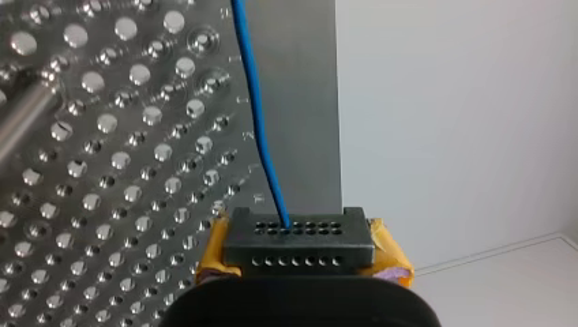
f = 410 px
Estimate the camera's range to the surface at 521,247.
139.3 cm

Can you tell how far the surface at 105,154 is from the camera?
19.8 cm

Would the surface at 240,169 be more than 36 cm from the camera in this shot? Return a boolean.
false

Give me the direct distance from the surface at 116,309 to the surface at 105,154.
10.4 cm

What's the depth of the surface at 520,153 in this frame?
117.6 cm

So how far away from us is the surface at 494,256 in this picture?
136.2 cm

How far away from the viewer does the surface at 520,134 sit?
113.9 cm

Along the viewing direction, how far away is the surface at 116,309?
24.7 cm

